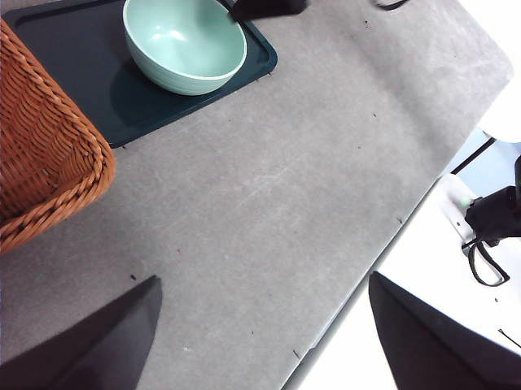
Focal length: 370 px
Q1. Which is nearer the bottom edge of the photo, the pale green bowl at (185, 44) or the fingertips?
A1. The fingertips.

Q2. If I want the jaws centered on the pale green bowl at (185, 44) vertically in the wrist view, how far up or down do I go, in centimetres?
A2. Up: 8.5cm.

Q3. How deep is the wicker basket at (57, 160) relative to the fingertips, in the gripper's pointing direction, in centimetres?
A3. 17.9cm.

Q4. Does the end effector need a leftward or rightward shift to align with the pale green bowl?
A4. Left.

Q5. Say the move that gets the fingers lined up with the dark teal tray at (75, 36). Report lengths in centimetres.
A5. Left: 19.2cm, up: 9.0cm.

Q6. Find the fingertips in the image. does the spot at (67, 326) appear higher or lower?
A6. Lower.

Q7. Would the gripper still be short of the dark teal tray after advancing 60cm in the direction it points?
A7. No.

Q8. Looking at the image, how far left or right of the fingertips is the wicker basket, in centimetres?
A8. Left: 16.6cm.

